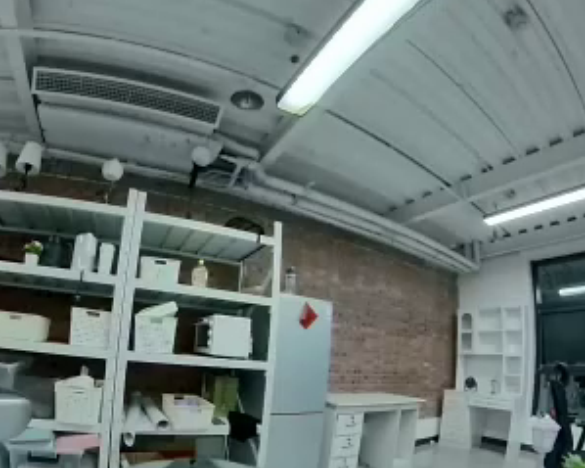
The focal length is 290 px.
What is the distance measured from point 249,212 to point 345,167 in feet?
3.341

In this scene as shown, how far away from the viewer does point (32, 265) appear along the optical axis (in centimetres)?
116.7

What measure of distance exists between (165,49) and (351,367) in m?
3.150

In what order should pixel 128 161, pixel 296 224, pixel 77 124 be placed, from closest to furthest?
pixel 77 124
pixel 128 161
pixel 296 224

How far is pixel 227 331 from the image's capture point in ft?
5.550

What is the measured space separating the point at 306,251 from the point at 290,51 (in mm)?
1766

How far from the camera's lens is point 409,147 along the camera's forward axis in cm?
269.4

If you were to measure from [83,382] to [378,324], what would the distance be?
3.045 m

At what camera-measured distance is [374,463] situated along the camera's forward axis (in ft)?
7.770

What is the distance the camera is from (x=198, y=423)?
1.356 metres

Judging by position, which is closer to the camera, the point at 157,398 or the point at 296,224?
the point at 157,398

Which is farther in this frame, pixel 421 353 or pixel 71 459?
pixel 421 353

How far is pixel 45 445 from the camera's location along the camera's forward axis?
82.9 centimetres

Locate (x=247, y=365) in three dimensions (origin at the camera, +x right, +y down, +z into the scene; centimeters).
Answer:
(-24.5, 78.4, 165.3)

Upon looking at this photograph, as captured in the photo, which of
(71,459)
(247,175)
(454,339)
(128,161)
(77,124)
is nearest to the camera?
(71,459)

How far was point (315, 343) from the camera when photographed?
6.702 ft

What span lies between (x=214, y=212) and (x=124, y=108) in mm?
1130

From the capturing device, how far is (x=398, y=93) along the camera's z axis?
2.149 m

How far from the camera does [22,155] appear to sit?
4.378 feet

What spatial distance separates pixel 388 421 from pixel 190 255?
7.718 feet

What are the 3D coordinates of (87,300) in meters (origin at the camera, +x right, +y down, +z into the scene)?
(-1.440, 0.416, 1.709)

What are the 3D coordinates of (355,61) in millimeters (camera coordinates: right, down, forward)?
(344, -863, 1515)
